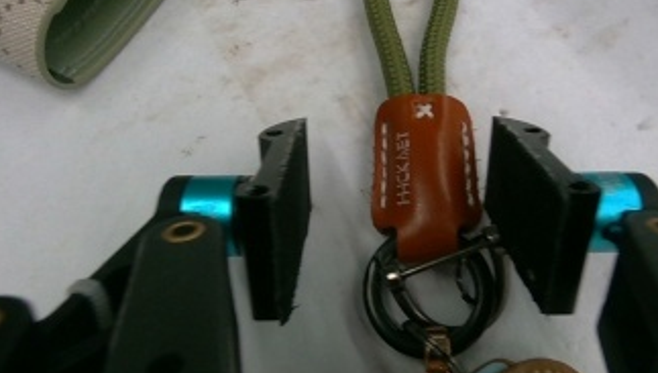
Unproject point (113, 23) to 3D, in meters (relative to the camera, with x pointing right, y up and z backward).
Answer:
(-0.062, 0.047, -0.131)

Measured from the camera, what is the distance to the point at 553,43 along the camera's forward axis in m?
0.124

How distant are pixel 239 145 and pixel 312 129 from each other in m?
0.019

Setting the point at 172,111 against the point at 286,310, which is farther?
the point at 172,111

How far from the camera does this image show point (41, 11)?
0.348 feet

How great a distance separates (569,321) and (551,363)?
14mm

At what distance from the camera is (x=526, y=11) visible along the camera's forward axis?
0.425ft

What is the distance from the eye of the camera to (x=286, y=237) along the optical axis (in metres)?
0.079

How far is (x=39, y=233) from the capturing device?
110 mm

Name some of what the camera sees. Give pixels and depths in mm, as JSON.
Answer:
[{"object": "keychain", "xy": [420, 180], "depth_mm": 95}]

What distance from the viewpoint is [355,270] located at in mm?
101

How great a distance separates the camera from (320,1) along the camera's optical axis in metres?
0.135

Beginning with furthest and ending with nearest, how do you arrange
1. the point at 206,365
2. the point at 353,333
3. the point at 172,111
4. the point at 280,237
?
the point at 172,111
the point at 353,333
the point at 280,237
the point at 206,365

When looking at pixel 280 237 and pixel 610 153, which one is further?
pixel 610 153

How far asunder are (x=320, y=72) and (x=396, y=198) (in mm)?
48

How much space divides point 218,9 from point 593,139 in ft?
0.372

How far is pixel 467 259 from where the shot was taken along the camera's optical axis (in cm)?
9.5

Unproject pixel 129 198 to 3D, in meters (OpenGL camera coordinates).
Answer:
(-0.048, -0.003, -0.112)
